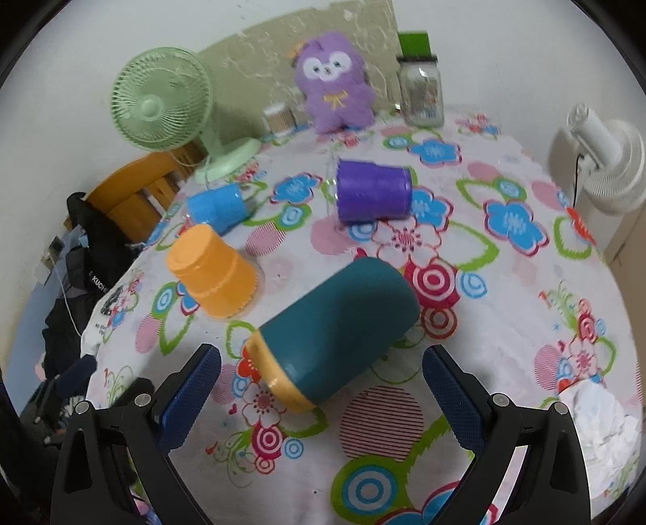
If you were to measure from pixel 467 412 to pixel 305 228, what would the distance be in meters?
0.247

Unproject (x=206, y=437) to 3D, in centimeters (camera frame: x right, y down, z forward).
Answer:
(-10.1, 14.1, 16.8)

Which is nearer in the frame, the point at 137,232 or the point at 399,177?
the point at 399,177

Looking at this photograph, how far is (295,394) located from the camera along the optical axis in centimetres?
13.3

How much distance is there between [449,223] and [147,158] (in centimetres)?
76.4

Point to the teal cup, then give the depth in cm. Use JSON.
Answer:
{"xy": [335, 331], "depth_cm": 14.0}

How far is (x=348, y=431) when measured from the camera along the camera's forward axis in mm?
150

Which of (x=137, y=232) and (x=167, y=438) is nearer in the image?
(x=167, y=438)

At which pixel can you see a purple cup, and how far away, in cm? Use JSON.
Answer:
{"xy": [374, 196], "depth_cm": 21.6}

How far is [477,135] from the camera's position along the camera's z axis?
318 mm

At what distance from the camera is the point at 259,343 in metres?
0.145

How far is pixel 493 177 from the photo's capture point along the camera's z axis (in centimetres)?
24.9

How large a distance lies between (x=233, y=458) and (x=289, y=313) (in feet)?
0.445

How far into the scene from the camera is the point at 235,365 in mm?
204

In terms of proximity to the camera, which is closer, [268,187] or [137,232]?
[268,187]

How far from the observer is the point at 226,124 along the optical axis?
510 millimetres

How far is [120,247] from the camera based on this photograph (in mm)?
760

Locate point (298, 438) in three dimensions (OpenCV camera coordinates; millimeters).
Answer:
(-17, 119, 154)

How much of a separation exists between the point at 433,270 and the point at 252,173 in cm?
36.4

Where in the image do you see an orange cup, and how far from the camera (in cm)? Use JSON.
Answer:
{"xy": [212, 271], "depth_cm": 19.4}

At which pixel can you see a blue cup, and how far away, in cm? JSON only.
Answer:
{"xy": [216, 208], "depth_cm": 28.5}
